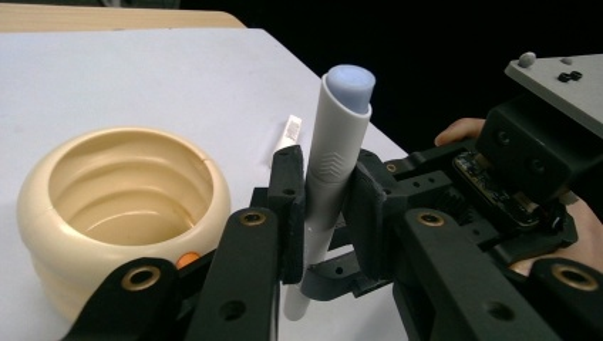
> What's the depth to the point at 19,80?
It's 29.3 centimeters away.
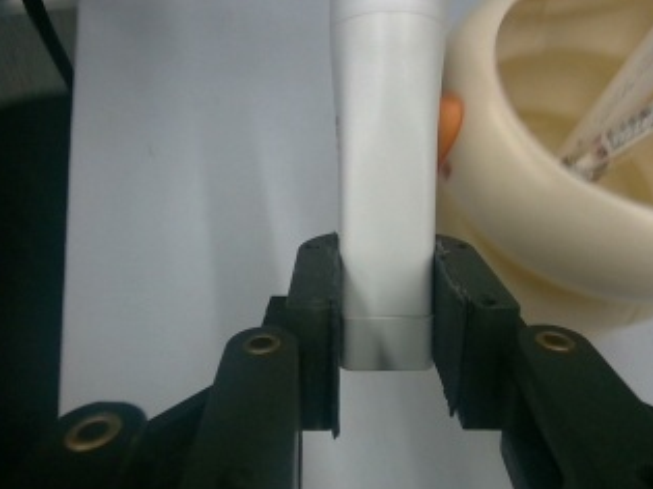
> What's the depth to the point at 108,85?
It's 24.0 centimeters away.
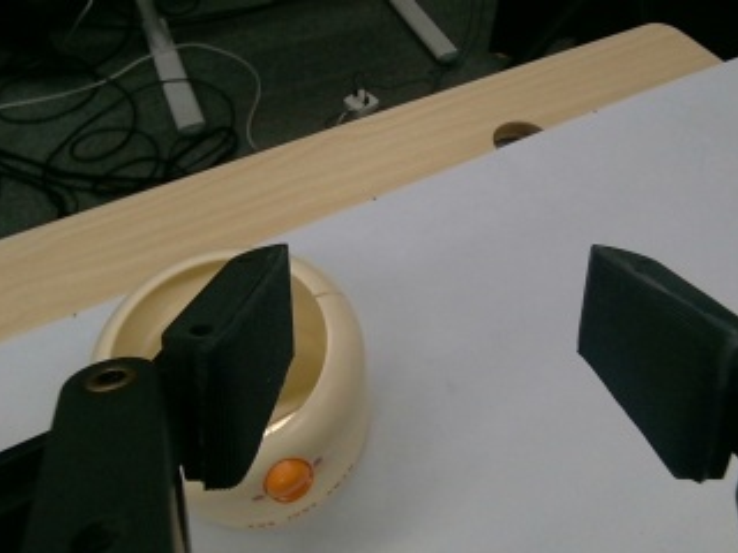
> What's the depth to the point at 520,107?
It's 42.5 centimeters away.
